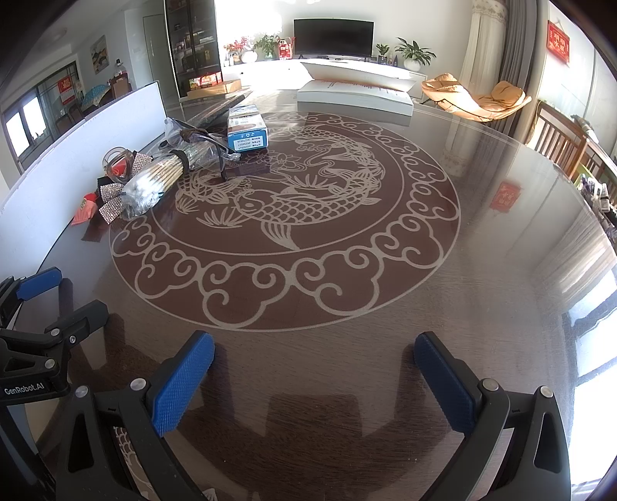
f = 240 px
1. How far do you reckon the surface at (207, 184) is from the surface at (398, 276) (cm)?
18.2
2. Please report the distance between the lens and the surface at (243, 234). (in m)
0.158
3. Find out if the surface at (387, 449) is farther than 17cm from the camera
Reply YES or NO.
NO
